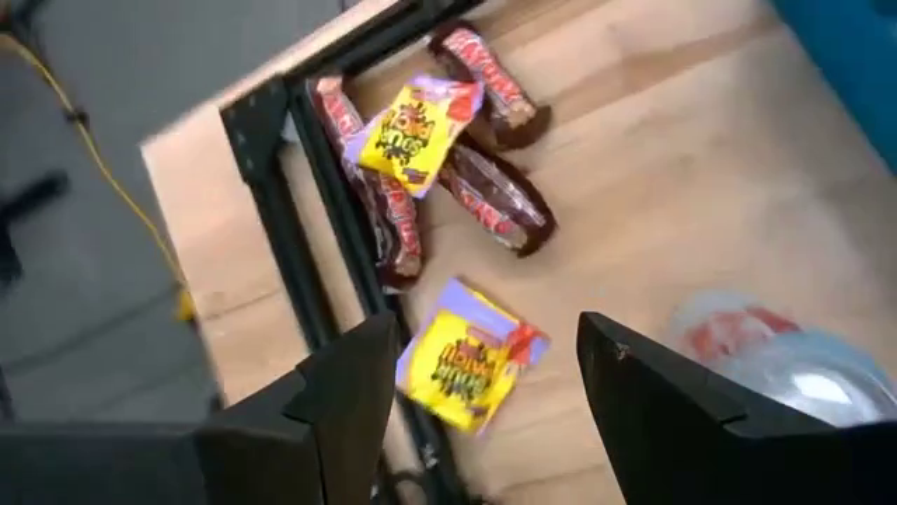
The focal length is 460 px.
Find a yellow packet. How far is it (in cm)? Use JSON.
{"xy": [400, 146], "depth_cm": 27.6}
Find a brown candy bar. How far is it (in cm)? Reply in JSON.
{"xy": [519, 118], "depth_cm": 27.0}
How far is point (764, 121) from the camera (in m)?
0.249
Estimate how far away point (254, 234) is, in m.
0.352
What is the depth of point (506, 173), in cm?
28.0
